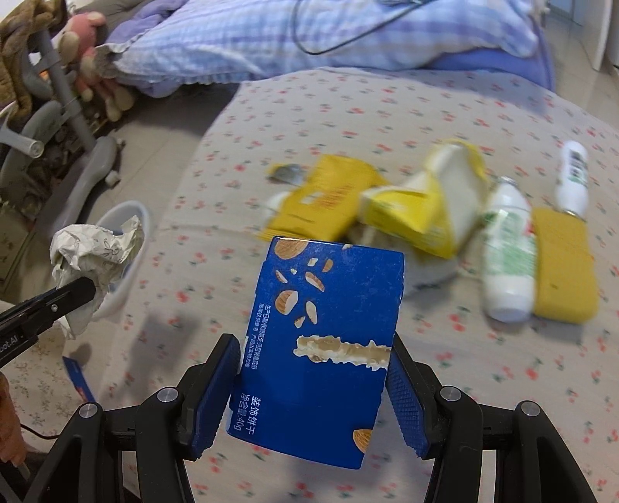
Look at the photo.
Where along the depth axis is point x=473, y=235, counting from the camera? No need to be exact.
approximately 22cm
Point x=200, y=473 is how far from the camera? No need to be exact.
approximately 17cm
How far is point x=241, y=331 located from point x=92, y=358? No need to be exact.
approximately 74cm
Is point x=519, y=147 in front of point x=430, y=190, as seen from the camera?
no
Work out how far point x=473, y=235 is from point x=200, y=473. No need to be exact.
approximately 30cm
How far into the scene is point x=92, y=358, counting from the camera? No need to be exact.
approximately 63cm
